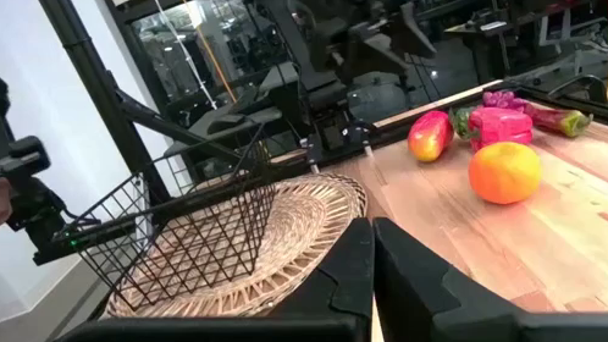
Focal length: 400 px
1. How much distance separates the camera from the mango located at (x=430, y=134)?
59.2 cm or so.
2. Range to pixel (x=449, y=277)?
It's about 6.8 cm away.
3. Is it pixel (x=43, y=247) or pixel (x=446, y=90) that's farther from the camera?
Pixel (x=446, y=90) is the farther one.
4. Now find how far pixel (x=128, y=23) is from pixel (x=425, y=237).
That's roughly 385.0 cm.
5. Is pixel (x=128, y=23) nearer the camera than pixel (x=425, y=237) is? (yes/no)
No.
